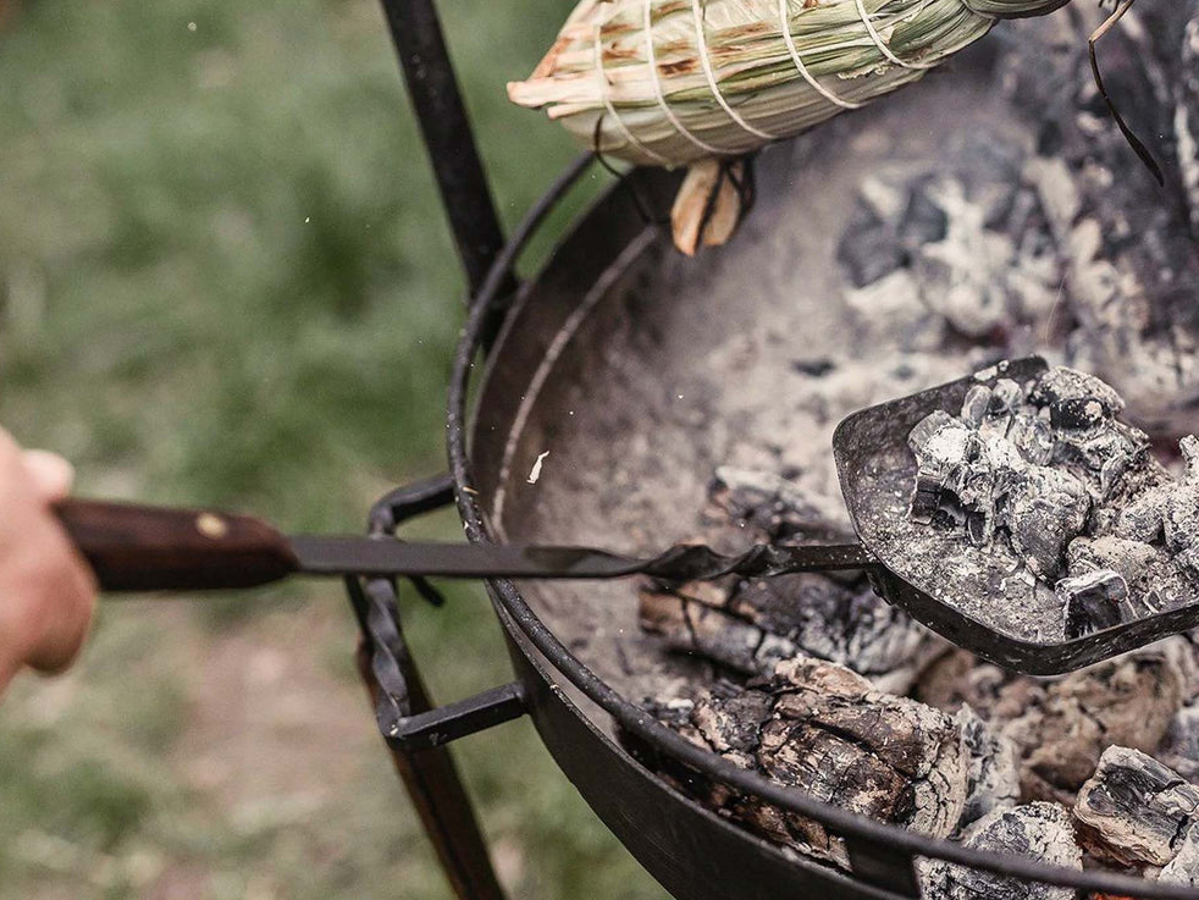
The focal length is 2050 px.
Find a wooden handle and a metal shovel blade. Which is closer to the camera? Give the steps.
Wooden handle: pixel (176, 546), depth ≈ 67.5 cm
Metal shovel blade: pixel (955, 579), depth ≈ 81.8 cm
Depths: 67.5 < 81.8
Closer: wooden handle
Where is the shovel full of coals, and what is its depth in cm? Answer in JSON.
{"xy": [922, 507], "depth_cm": 84.3}
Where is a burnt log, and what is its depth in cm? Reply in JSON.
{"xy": [841, 755], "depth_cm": 80.8}
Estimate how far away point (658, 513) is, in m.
0.98
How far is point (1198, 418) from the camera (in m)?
0.95
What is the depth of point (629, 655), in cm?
93.1
